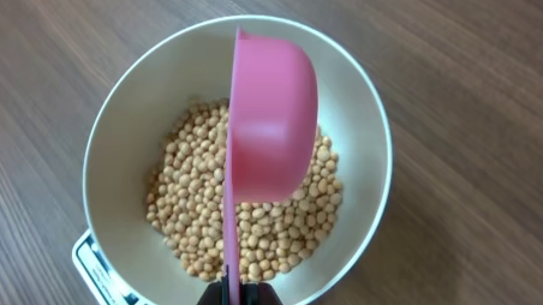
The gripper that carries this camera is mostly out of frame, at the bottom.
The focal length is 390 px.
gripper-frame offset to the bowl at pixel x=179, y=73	4.1 cm left, 1.7 cm up and 17.8 cm forward
